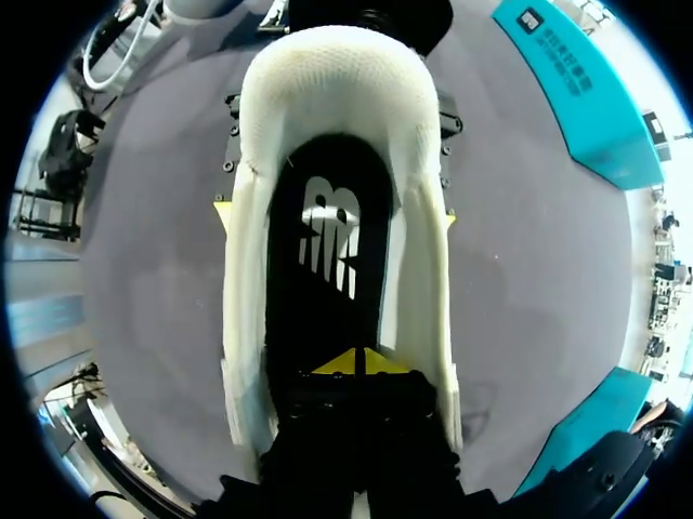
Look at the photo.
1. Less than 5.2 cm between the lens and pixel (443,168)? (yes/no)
no
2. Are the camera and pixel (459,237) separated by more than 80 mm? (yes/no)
yes
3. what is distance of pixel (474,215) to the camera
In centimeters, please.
~15.9 cm
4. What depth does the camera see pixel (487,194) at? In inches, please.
~6.3 in
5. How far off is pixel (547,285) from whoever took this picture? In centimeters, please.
~17.2 cm
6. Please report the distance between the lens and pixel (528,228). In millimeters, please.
~167 mm
